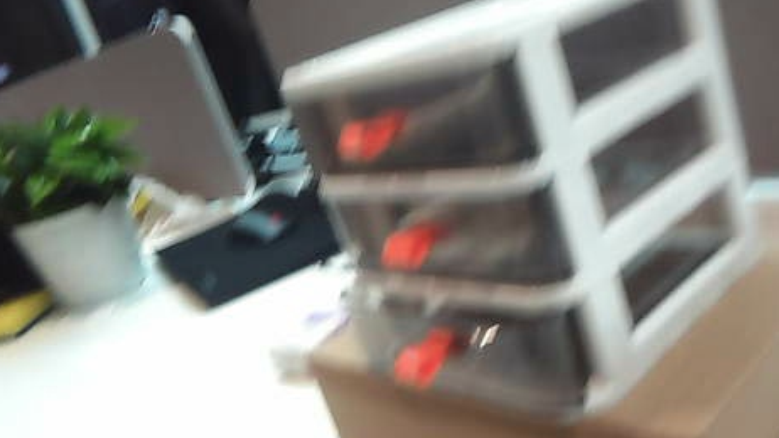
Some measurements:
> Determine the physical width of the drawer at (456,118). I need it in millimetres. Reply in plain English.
It measures about 35 mm.
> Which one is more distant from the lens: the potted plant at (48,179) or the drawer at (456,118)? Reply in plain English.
Farther: the potted plant
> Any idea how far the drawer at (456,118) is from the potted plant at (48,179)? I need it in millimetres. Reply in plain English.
Best guess: 870 mm.
